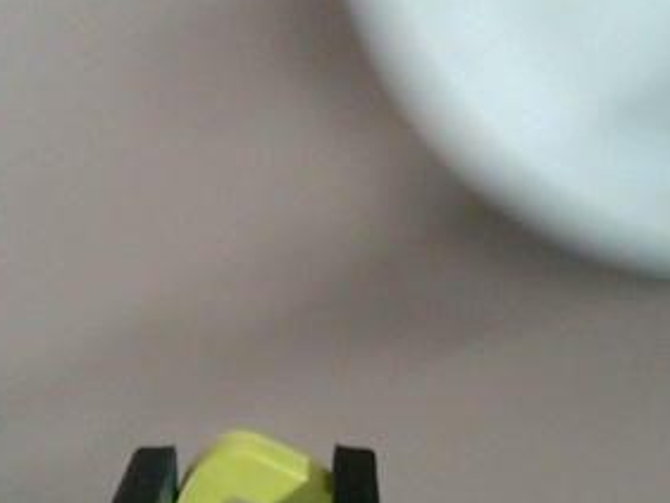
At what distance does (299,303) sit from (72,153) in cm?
6.7

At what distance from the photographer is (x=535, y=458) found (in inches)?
10.10

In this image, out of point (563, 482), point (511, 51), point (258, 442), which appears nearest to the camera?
point (258, 442)

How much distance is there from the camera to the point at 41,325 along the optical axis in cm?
23.0

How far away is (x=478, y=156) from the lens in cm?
21.1

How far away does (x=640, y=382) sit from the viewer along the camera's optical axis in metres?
0.253

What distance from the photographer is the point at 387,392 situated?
0.246m

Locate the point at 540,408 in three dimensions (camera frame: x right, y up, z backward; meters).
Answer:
(0.055, -0.042, -0.252)

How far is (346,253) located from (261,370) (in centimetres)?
3.8

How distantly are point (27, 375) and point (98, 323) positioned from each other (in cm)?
2.3

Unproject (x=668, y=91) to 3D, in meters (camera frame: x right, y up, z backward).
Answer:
(0.082, 0.039, -0.224)

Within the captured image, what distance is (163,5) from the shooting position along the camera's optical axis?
0.210 meters

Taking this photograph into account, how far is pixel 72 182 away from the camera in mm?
220

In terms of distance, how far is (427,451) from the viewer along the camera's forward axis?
25.2 cm

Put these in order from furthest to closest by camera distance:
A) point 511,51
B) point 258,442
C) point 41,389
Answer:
1. point 41,389
2. point 511,51
3. point 258,442

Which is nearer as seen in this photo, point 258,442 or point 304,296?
point 258,442

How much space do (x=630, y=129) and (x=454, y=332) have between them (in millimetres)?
68

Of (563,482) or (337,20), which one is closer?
(337,20)

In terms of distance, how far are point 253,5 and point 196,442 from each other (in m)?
0.113

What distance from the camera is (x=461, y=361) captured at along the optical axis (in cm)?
24.5

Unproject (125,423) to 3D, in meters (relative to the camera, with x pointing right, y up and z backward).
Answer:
(-0.054, -0.044, -0.240)

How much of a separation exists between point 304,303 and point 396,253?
2.7cm
